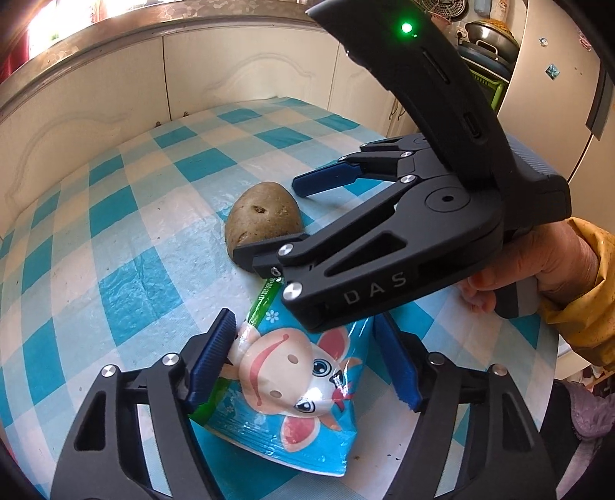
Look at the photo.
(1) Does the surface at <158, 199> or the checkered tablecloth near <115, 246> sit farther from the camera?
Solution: The surface at <158, 199>.
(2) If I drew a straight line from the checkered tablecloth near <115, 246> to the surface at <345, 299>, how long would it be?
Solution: 0.182 m.
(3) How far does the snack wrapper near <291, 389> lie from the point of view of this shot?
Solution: 0.091 m.
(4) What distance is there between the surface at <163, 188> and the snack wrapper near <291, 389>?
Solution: 0.206 m.
